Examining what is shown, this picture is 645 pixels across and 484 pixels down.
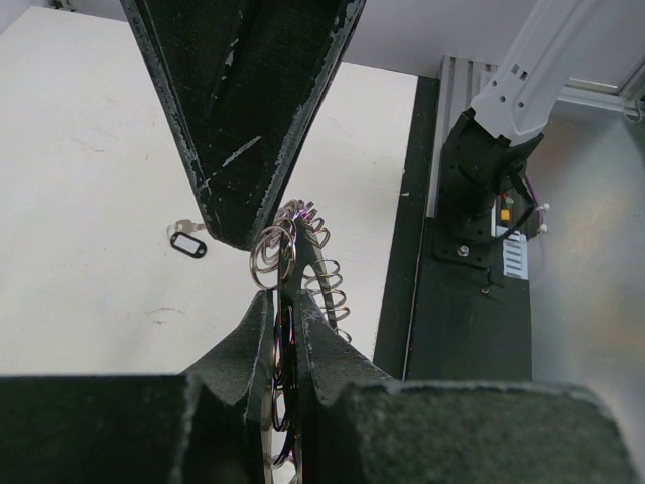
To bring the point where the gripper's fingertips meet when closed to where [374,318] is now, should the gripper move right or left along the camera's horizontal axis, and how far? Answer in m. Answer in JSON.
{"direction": "right", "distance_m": 0.069}

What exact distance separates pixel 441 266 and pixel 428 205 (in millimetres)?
94

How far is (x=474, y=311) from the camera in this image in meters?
0.508

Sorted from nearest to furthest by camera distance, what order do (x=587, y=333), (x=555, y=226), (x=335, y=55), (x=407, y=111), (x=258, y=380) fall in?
(x=258, y=380) → (x=335, y=55) → (x=587, y=333) → (x=555, y=226) → (x=407, y=111)

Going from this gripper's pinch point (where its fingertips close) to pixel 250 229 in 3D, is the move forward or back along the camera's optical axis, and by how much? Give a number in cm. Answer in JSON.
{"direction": "back", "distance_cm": 2.8}

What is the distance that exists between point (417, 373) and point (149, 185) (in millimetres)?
402

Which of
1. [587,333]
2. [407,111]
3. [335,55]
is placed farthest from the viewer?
[407,111]

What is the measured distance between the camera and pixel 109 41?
0.708 metres

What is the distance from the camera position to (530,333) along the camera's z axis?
49.9 centimetres

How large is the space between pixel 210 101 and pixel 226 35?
16 millimetres

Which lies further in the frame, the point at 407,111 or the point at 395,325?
the point at 407,111

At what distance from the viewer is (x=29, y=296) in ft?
1.529

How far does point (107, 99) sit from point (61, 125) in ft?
0.255

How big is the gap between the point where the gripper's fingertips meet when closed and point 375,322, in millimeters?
355

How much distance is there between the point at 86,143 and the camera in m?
0.589

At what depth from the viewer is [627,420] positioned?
0.459 m

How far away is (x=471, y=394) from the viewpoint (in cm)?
3.4

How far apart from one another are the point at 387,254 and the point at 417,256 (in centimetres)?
3.9

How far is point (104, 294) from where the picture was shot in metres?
0.475

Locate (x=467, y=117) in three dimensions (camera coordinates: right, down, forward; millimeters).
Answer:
(164, -142, 511)

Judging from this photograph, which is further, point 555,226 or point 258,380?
point 555,226

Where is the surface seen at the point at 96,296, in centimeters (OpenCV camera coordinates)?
(-25.5, 6.2, 47.4)

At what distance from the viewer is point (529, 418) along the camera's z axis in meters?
0.033

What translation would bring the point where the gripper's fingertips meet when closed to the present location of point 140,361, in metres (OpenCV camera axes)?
(-0.178, 0.104, 0.292)

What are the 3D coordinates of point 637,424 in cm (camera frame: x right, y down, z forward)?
(31.9, 18.5, 45.8)

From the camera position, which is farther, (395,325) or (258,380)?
(395,325)

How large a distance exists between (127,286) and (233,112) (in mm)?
431
